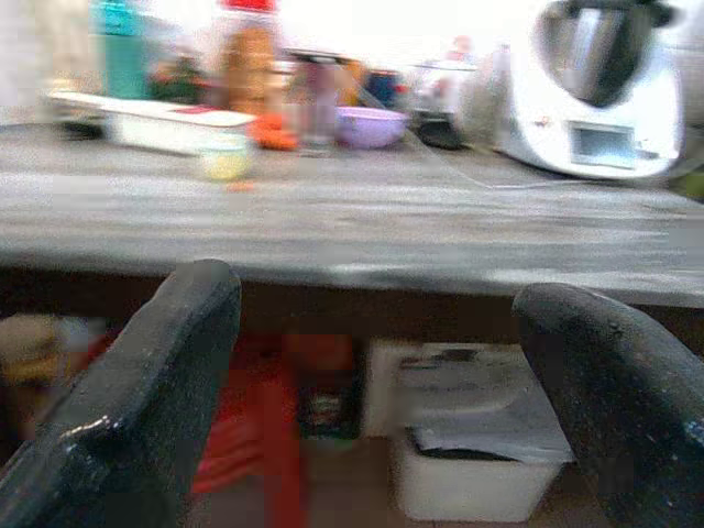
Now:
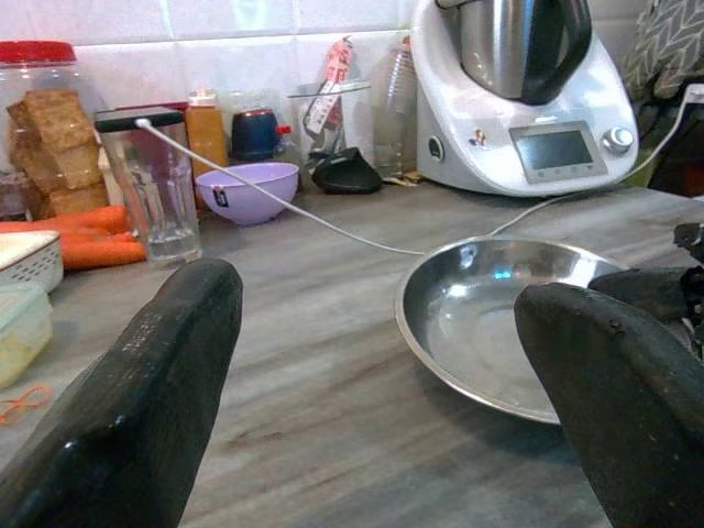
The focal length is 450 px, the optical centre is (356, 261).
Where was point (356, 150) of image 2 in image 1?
[453, 116]
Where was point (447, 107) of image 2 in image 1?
[528, 95]
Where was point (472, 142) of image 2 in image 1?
[537, 124]
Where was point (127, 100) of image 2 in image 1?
[301, 45]
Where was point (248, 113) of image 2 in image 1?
[380, 72]
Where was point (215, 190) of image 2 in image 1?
[345, 119]
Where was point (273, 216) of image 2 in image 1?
[380, 146]
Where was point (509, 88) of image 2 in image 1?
[581, 91]
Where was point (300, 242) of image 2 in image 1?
[395, 163]
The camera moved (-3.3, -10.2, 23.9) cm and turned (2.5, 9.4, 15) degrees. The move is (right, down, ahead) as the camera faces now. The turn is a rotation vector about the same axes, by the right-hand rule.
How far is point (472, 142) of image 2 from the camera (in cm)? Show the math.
Match in image 1: (537, 124)
Lens distortion: small
Without the rotation = (537, 124) rotated by (-2.5, -9.4, -15) degrees = (419, 120)
Disparity in x = 419 - 472 = -53 px
Pixels from centre = 419 - 356 = 63 px
Depth = (focal length * move right - pixels from centre * move ahead) / disparity = (450 * (-3.3) - 63 * 23.9) / (-53) = (-1485 - 1505.7) / (-53) = -2990.7 / (-53) = 56.4 cm
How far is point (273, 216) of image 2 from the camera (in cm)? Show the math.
Match in image 1: (380, 146)
Lens distortion: small
Without the rotation = (380, 146) rotated by (-2.5, -9.4, -15) degrees = (279, 173)
Disparity in y = 173 - 216 = -43 px
Pixels from centre = 173 - 261 = -88 px
Depth = (focal length * move down - pixels from centre * move ahead) / disparity = (450 * (-10.2) - (-88) * 23.9) / (-43) = (-4590 - (-2103.2)) / (-43) = -2486.8 / (-43) = 57.8 cm
